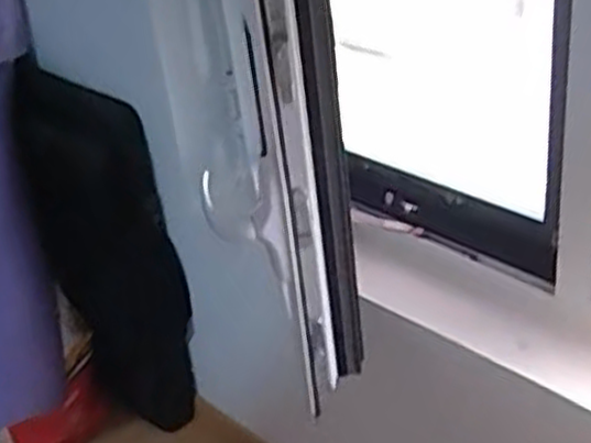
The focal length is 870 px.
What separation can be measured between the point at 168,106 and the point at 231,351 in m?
0.42

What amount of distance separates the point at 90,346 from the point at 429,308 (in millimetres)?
850

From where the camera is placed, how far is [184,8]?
1.37 meters

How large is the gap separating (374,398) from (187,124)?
536 millimetres

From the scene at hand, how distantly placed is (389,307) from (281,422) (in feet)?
1.37

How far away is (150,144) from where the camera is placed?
1427 millimetres

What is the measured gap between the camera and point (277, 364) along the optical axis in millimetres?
1322

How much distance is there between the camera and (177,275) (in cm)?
150.5

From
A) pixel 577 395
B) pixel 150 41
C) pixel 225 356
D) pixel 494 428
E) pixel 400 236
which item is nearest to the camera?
pixel 577 395

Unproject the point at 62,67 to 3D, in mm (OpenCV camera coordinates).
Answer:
(-401, -265, 1512)

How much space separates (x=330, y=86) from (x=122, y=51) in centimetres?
66.9

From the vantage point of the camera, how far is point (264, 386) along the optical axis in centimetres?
141.3

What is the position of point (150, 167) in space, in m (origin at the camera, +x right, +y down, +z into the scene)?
(-0.240, -0.089, 1.449)

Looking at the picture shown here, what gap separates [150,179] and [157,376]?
42.1 centimetres

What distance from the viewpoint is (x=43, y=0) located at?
1.49 metres

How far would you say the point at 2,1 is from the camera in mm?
1518

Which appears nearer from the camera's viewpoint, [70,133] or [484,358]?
[484,358]

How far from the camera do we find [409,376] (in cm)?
115.3

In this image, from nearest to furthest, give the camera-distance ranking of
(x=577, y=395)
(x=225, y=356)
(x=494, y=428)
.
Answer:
(x=577, y=395)
(x=494, y=428)
(x=225, y=356)

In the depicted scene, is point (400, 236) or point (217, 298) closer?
point (400, 236)

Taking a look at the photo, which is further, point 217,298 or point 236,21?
point 217,298

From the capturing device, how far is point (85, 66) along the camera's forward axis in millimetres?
1476

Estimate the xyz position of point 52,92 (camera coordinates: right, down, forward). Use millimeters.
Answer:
(-435, -231, 1573)
